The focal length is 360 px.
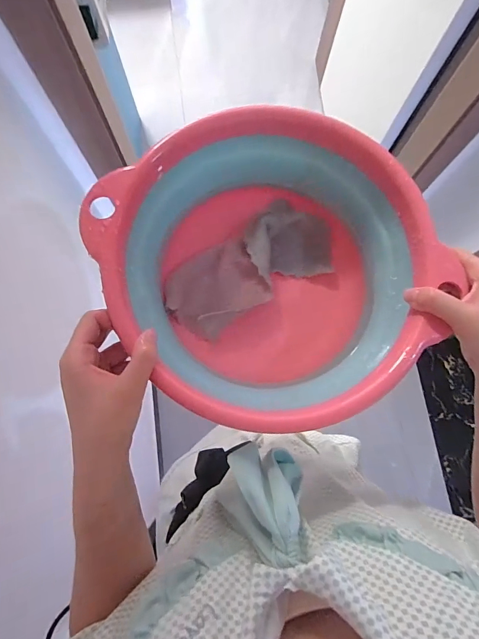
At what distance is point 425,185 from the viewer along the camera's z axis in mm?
1098

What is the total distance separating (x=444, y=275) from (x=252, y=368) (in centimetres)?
18.3

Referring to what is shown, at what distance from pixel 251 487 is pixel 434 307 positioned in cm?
19.1

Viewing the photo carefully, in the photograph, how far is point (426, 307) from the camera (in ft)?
0.91

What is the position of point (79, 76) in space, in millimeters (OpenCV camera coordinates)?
(-266, -405, 596)

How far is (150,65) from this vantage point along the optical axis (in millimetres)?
1925

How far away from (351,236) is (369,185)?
50 mm

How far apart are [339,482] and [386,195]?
11.60 inches

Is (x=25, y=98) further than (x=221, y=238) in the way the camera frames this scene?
Yes

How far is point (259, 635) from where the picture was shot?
0.609 ft

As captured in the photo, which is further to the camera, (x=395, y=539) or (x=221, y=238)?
(x=221, y=238)

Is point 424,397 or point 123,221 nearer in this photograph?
point 123,221

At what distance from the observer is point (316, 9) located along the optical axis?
2090mm

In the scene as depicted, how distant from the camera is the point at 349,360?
317 millimetres

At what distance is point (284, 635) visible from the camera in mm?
201

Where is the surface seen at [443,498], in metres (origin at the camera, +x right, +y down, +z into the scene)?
(0.277, 0.243, 0.484)

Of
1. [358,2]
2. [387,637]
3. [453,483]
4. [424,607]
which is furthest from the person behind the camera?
[358,2]

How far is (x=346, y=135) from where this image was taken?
0.31 meters

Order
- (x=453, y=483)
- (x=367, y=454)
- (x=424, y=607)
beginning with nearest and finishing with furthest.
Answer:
1. (x=424, y=607)
2. (x=453, y=483)
3. (x=367, y=454)

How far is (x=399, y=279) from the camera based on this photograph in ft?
1.04

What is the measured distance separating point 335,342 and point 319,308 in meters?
0.04

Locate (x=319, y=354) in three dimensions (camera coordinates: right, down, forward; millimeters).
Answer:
(77, 34, 345)
